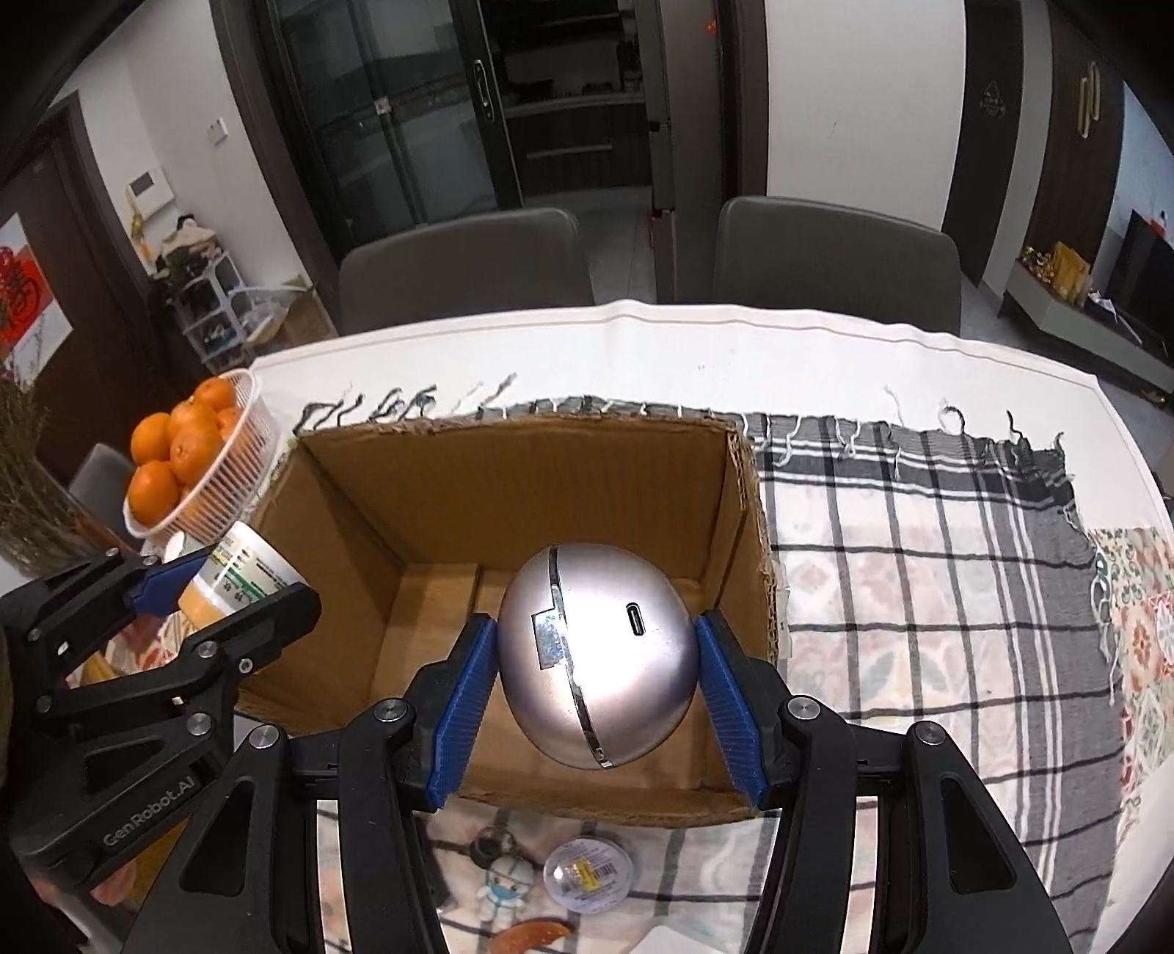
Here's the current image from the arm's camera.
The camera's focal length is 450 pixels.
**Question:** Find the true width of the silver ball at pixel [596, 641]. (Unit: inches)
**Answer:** I'd say 1.9 in.

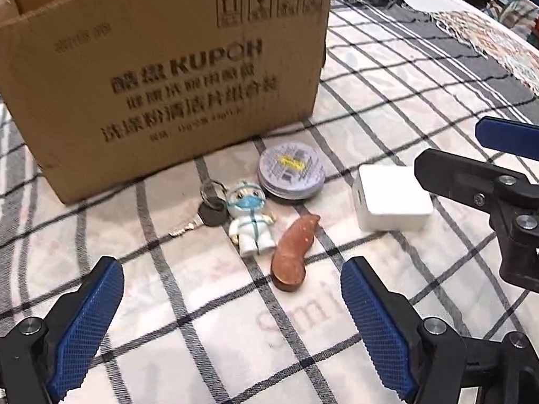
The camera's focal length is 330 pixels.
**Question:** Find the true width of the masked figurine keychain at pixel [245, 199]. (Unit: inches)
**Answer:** I'd say 1.1 in.

